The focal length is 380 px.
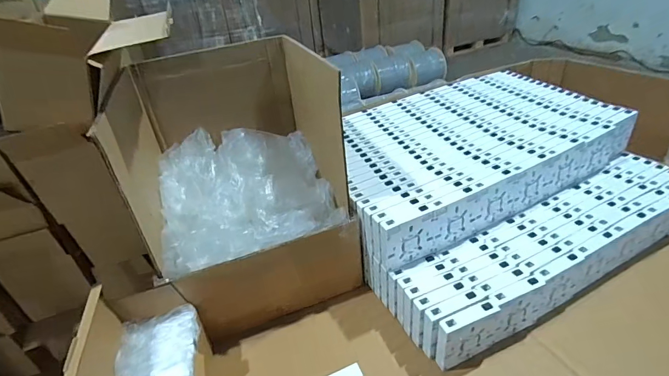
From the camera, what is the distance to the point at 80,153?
19.88 inches

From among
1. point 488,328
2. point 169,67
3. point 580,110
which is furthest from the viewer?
point 580,110

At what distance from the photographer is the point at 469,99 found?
0.87 metres

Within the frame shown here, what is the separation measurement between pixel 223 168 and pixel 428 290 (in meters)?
0.40

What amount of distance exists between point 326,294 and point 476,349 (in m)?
0.24

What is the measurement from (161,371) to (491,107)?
77.1 centimetres

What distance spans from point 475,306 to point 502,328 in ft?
0.22

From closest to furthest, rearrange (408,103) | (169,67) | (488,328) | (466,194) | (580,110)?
(488,328) < (466,194) < (169,67) < (580,110) < (408,103)

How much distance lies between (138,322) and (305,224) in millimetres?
265

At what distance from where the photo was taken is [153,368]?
461mm

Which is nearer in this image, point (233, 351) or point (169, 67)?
point (233, 351)

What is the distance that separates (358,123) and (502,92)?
0.35m

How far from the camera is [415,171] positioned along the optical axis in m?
0.65

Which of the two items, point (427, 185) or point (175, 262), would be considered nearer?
point (175, 262)

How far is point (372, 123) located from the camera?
81.4 centimetres

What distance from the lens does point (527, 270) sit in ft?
1.81

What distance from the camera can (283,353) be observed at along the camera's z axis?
1.875 feet

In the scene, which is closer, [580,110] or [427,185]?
[427,185]

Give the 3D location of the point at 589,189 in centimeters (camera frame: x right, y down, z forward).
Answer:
(46.7, 0.3, 68.7)

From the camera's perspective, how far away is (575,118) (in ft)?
2.40

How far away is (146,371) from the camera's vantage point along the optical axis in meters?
0.46

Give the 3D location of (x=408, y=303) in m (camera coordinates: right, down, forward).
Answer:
(0.107, 0.166, 0.538)

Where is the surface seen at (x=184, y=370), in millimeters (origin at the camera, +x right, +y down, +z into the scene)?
(-181, 221, 453)
